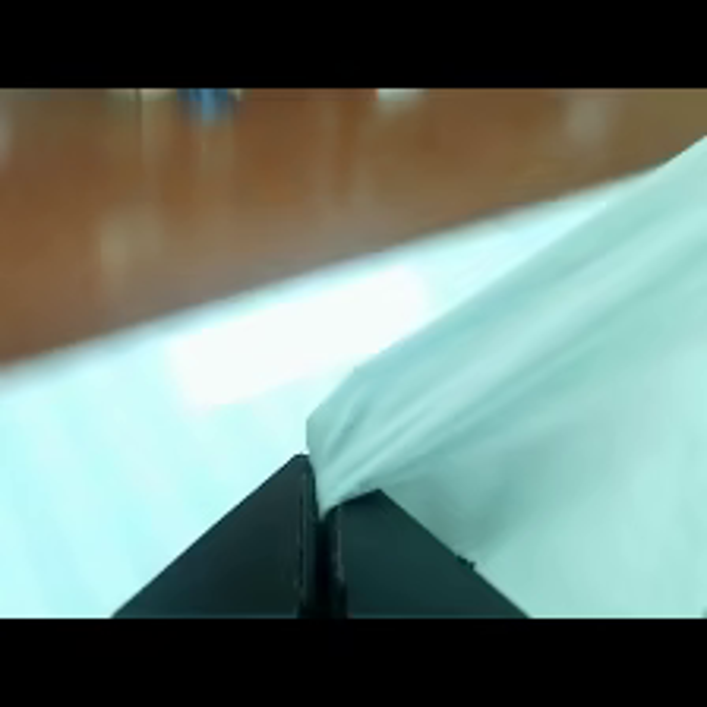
- depth from camera for point (x=74, y=544)
A: 58.5 in
B: 28.4 in
- B
- Tell which is farther away: point (x=29, y=411) or point (x=216, y=291).
A: point (x=29, y=411)
B: point (x=216, y=291)
- B
- Compare the depth of point (x=77, y=478) and point (x=64, y=326); which is closer to the camera?
A: point (x=64, y=326)
B: point (x=77, y=478)
- B
- What depth would a depth sensor at the camera report for point (x=459, y=257)?
A: 42.6 in
B: 91.2 in
C: 19.9 in
D: 195.3 in
- A
- Tell me the distance from the viewpoint to point (x=241, y=282).
A: 38.7 in
B: 19.6 in
- A
- What distance is there between point (x=77, y=478) and point (x=29, y=411)?
A: 4.0 in
B: 8.0 in
C: 1.0 in
D: 2.0 in
- A
- distance point (x=216, y=291) and point (x=74, y=544)
A: 14.7 in
B: 30.0 in
C: 10.3 in
D: 21.0 in
- A
